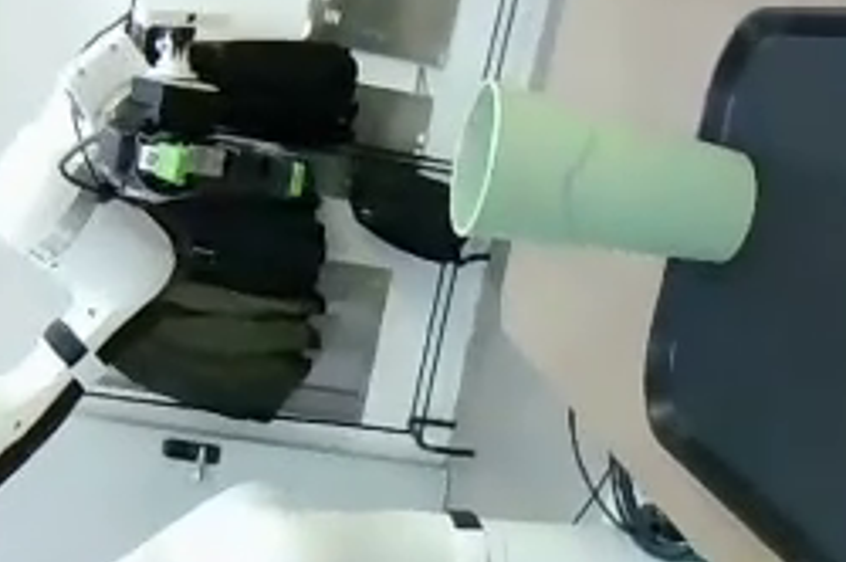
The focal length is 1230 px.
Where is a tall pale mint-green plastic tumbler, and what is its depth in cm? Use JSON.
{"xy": [546, 174], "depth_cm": 63.0}
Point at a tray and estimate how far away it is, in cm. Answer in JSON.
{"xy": [830, 370], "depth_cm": 58.1}
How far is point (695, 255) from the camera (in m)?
0.70
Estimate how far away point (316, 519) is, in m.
0.92
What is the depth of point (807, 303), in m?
0.61
